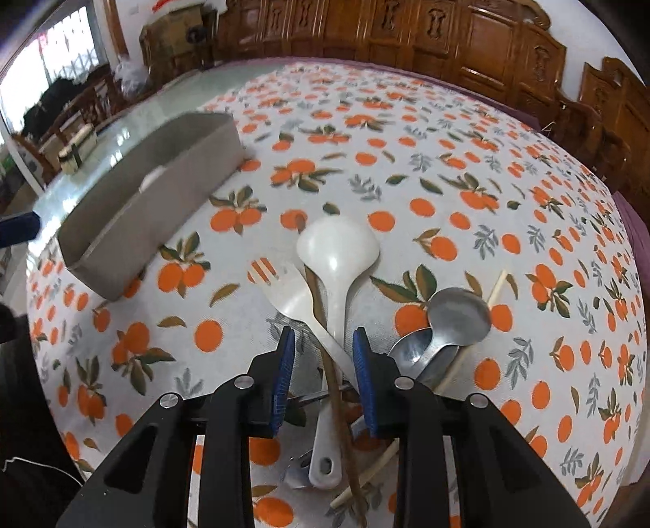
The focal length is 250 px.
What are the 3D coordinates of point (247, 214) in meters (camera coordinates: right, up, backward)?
(-0.063, 0.049, -0.196)

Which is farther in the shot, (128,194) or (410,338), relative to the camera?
(128,194)

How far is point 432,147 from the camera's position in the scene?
0.242 m

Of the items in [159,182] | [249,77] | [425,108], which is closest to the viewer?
[159,182]

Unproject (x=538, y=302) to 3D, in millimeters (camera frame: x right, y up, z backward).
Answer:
(168, -22, -142)

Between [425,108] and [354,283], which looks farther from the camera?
[425,108]

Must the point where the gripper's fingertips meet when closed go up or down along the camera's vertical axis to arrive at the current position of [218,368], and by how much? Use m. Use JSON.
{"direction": "down", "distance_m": 0.020}

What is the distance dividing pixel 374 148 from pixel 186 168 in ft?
0.612

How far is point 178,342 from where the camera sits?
5.62 inches

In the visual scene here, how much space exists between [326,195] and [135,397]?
21.6cm

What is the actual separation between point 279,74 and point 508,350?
64.6 centimetres

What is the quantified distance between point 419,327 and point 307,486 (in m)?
0.114

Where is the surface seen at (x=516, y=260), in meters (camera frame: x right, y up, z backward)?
(0.159, 0.011, -0.162)

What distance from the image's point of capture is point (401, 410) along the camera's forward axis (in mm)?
67

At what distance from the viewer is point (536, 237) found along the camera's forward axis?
173 mm

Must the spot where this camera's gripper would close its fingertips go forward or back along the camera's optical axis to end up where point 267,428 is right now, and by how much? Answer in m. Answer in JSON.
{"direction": "back", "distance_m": 0.065}

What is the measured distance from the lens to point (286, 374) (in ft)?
0.299

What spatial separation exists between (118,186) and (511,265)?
1.317 ft

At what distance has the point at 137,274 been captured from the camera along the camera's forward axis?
170 mm

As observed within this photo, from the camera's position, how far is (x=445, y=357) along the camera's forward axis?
12.7 centimetres

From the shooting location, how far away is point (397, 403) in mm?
70

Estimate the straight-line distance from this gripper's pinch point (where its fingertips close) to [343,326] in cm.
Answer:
1.5

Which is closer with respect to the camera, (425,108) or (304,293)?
(304,293)

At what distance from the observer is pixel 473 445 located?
4.8 centimetres

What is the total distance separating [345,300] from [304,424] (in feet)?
0.244

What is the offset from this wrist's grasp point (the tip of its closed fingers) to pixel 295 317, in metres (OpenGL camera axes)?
(-0.017, 0.012, -0.012)

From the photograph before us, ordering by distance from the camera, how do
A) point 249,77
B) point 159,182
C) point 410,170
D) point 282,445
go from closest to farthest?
point 282,445
point 159,182
point 410,170
point 249,77
